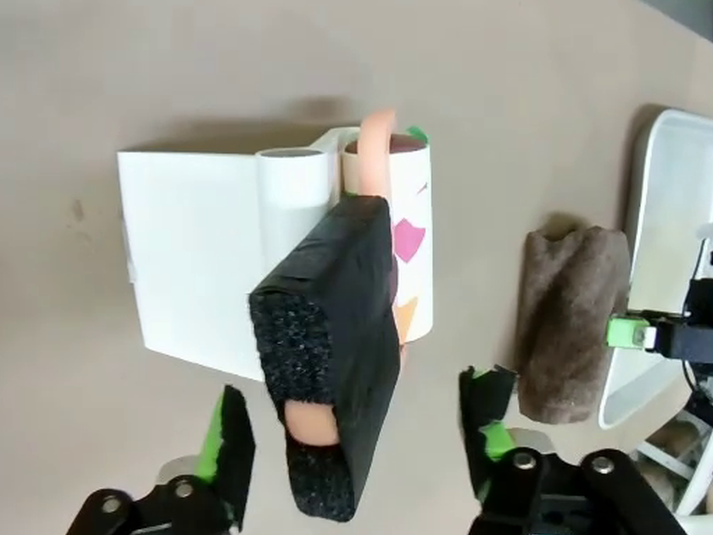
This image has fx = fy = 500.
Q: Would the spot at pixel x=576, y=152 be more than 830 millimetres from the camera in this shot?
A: No
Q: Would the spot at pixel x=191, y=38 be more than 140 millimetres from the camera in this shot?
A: Yes
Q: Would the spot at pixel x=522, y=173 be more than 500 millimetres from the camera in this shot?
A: No
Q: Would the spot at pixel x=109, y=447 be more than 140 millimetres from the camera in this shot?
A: Yes
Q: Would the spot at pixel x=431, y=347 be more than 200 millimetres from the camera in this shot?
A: Yes
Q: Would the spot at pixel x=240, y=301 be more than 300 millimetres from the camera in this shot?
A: No
